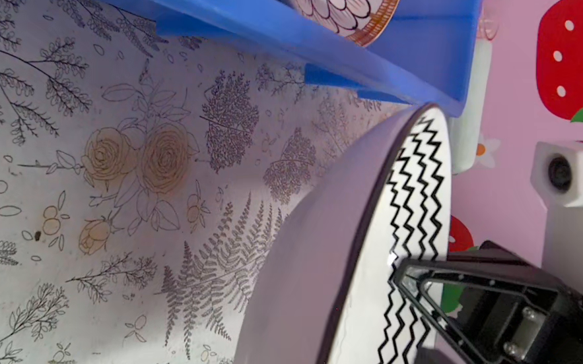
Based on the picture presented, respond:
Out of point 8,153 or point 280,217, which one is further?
point 280,217

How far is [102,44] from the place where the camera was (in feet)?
0.655

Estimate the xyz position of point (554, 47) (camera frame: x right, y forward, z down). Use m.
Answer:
(0.393, 0.764, -0.200)

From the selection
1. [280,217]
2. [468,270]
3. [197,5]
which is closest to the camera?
[197,5]

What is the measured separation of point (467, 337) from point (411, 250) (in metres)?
0.065

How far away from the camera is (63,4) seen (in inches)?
6.99

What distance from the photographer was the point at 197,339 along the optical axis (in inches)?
12.08

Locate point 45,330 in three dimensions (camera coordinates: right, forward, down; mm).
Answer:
(-120, 206, 68)

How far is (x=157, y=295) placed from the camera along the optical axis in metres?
0.267

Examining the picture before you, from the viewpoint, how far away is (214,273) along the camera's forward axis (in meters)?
0.309

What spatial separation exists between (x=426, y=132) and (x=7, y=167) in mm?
187

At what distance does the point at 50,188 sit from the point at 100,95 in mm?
49

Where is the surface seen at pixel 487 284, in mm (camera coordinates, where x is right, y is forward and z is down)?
(103, 280, 50)

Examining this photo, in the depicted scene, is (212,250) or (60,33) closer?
(60,33)

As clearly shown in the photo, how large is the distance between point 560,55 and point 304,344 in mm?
786

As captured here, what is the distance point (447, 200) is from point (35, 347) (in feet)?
0.735

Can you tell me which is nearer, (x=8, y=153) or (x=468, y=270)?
(x=8, y=153)

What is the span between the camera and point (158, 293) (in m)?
0.266

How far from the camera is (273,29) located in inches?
5.98

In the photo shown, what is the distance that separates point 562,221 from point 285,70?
0.190m

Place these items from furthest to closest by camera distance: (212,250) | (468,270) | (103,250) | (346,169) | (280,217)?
1. (280,217)
2. (212,250)
3. (468,270)
4. (103,250)
5. (346,169)

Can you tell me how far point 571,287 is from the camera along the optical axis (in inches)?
12.03

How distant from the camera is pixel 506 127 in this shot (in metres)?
0.798
